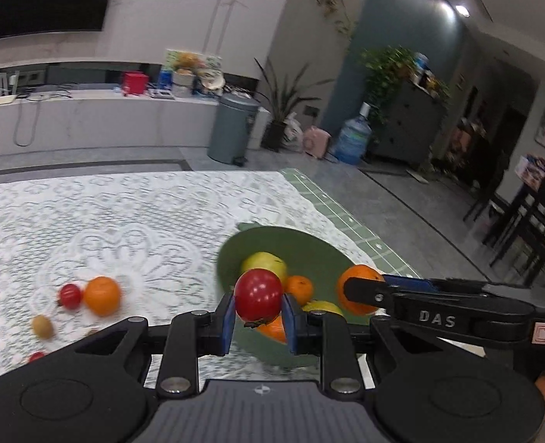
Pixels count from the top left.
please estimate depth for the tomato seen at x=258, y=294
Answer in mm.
147 mm.

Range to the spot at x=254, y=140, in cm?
205.8 cm.

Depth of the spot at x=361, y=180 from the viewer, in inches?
91.9 in.

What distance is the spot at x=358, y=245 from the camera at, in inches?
23.6 in.

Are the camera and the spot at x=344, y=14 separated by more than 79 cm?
Yes.

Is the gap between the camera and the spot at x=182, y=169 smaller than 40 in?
No.

